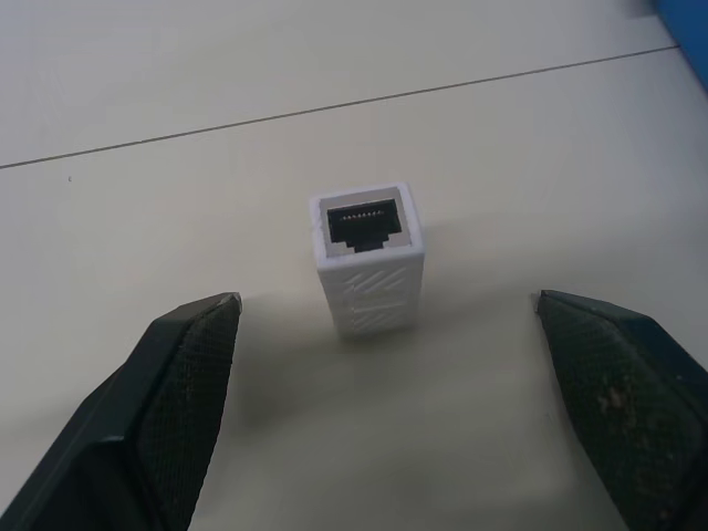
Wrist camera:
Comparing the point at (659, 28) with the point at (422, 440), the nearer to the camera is the point at (422, 440).
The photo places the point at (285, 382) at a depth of 10.4 cm.
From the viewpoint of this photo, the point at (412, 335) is 10.9 cm away.
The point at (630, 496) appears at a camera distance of 6.7 cm.
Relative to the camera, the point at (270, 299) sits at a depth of 11.3 cm.
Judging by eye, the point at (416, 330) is 10.9 cm from the camera.
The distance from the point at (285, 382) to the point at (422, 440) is 3.4 cm.
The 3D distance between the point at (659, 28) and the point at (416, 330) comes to 15.1 cm.
